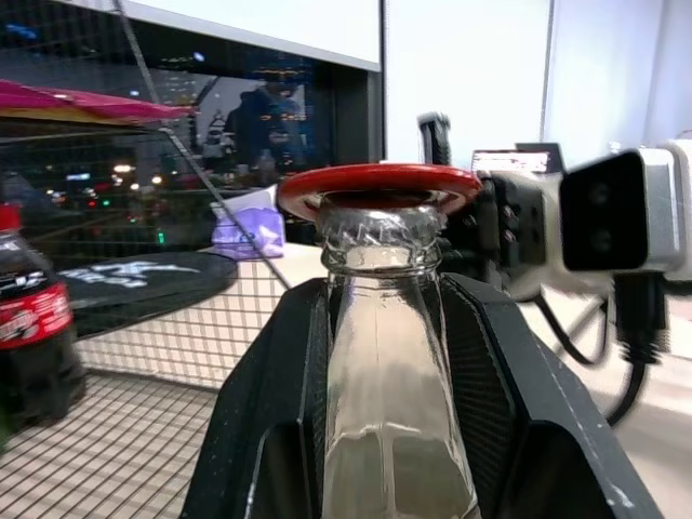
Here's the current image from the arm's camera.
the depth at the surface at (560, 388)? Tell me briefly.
The surface at (560, 388) sits 6.1 centimeters from the camera.
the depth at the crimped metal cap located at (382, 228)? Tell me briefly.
The crimped metal cap located at (382, 228) sits 8.1 centimeters from the camera.
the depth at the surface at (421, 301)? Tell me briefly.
The surface at (421, 301) sits 8.4 centimeters from the camera.
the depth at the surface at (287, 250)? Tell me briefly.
The surface at (287, 250) sits 78.3 centimeters from the camera.
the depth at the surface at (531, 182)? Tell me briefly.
The surface at (531, 182) sits 18.9 centimeters from the camera.
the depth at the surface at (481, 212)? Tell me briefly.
The surface at (481, 212) sits 17.7 centimeters from the camera.
